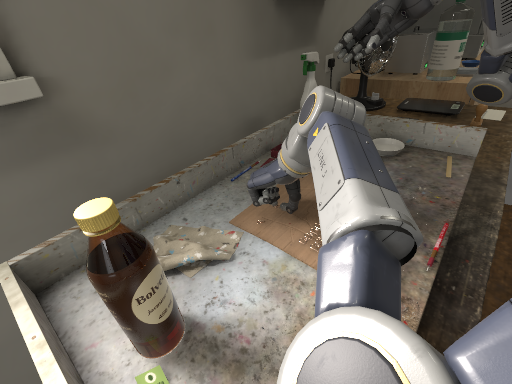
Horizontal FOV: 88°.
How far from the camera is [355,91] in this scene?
4.770 ft

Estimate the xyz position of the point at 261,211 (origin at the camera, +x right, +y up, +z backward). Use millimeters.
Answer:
(12, -42, -567)

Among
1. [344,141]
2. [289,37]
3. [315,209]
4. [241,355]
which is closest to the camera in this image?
[344,141]

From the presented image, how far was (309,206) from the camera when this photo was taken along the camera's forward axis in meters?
0.565

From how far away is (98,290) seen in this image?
26.4 centimetres

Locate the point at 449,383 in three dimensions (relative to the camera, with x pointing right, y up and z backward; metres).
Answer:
(0.076, -0.075, -0.104)

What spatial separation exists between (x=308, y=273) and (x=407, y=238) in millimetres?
253

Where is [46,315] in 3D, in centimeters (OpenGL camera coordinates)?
(-32.1, -18.9, -40.6)

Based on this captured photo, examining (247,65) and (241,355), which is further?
(247,65)

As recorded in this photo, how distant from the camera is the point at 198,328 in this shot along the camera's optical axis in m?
0.365

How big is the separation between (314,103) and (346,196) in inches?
6.28

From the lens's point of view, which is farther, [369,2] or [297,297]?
[369,2]

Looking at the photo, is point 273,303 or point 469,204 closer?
point 273,303

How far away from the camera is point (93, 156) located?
63.4cm

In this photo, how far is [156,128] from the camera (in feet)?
2.417

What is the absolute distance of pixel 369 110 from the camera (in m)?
1.143

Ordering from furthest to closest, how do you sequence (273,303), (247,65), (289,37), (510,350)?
1. (289,37)
2. (247,65)
3. (273,303)
4. (510,350)

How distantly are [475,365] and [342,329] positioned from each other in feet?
0.178

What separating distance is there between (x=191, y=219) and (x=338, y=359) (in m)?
0.478

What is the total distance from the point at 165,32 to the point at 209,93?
0.205 m

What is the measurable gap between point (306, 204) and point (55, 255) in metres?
0.472

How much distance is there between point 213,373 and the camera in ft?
1.036

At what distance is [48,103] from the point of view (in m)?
0.541
